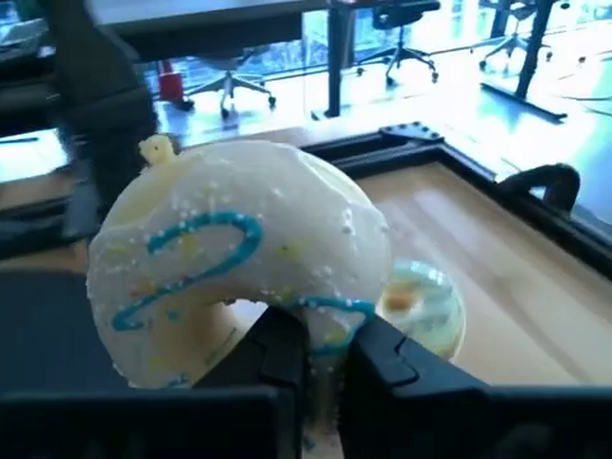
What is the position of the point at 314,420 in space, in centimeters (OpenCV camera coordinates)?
(0.2, 3.8, 8.3)

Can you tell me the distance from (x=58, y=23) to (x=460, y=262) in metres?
0.395

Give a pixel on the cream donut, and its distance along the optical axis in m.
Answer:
(239,273), 0.082 m

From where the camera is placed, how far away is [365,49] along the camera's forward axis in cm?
355.1

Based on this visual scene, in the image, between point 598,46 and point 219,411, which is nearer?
point 219,411

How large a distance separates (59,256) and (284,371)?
0.412m

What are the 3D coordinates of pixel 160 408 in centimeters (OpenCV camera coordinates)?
(-1.2, 1.5, 3.4)

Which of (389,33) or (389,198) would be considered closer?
(389,198)

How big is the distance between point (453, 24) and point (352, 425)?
4363 mm

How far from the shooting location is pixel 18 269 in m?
0.379

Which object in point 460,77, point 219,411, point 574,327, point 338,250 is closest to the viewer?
point 219,411

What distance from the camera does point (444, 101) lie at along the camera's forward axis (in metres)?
3.259

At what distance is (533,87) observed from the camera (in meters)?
3.387

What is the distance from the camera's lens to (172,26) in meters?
0.752

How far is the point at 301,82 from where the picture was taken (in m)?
3.400

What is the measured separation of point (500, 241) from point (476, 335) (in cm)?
12.8

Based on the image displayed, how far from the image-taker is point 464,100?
3272 mm

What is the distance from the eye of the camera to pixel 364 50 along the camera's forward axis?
11.649 ft
